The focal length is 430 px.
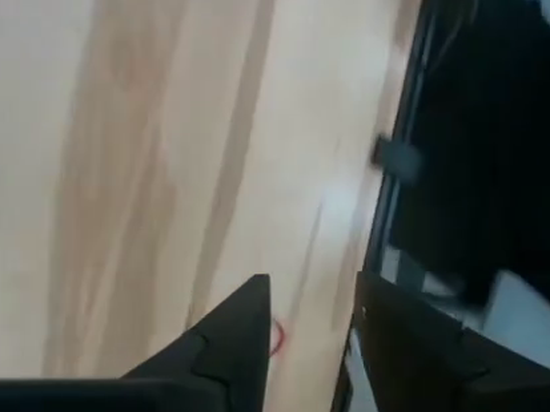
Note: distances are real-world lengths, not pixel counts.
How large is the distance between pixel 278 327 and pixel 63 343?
14.2 cm

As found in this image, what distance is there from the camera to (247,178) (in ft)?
0.927

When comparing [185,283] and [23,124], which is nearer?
[23,124]

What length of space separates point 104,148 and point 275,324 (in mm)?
166

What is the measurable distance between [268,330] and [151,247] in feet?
0.568

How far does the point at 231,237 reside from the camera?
0.921 feet

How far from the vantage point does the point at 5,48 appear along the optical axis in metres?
0.204

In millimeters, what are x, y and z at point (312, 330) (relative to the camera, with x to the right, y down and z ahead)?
(28, 95, 328)

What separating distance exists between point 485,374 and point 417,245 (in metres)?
0.340

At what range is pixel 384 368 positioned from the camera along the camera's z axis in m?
0.085

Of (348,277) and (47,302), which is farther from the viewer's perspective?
(348,277)

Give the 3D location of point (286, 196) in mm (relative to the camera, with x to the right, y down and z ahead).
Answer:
(8, -7, 302)

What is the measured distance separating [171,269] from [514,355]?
0.219 metres

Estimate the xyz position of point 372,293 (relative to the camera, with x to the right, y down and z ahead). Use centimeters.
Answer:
(2.1, 1.9, 9.2)

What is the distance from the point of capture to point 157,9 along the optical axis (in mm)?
240

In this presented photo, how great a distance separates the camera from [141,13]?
0.236 meters

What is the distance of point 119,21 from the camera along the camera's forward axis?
0.230m

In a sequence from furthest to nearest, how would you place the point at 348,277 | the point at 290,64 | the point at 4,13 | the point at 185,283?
the point at 348,277 > the point at 290,64 > the point at 185,283 > the point at 4,13

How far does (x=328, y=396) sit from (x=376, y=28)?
293mm

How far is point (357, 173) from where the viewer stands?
33.6 centimetres

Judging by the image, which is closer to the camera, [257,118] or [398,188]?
[257,118]

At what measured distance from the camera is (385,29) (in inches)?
13.20

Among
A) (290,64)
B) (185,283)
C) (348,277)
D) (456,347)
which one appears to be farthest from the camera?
(348,277)
